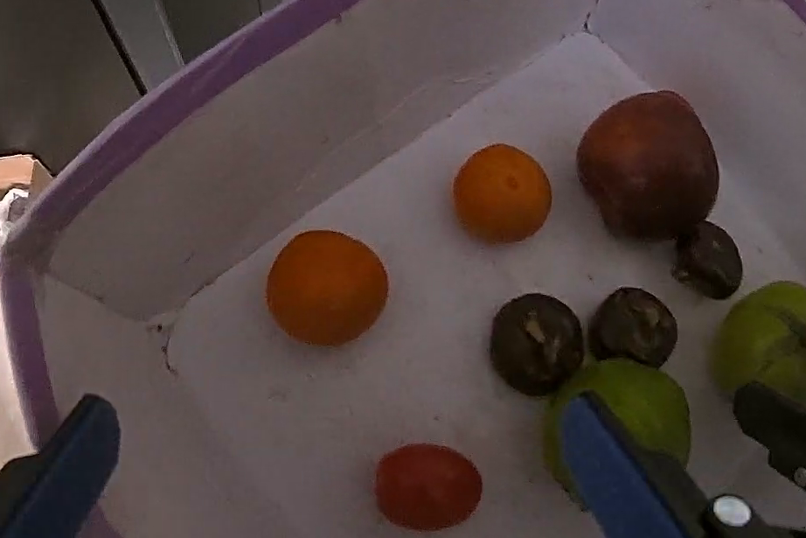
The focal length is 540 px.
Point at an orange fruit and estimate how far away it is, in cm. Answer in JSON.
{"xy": [326, 286], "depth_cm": 18.4}
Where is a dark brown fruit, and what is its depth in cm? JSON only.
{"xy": [647, 160], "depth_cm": 18.8}
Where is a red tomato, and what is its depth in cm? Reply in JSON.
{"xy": [428, 484], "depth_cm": 17.5}
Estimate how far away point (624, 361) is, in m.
0.182
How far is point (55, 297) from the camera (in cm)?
13.1
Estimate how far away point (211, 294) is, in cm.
22.4
